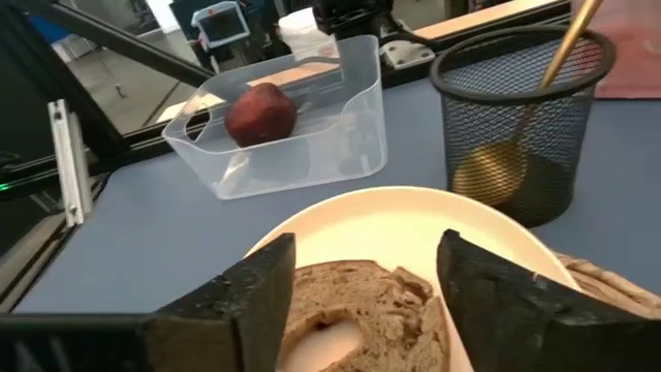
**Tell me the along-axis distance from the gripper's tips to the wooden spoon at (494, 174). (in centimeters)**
9 centimeters.

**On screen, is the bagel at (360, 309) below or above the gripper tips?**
Below.

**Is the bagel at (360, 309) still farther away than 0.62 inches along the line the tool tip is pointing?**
Yes.

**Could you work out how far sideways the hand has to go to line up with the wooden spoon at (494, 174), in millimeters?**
84 millimeters right.

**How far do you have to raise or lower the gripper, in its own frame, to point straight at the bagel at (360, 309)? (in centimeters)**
6 centimeters down.

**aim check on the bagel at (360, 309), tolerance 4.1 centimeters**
No.

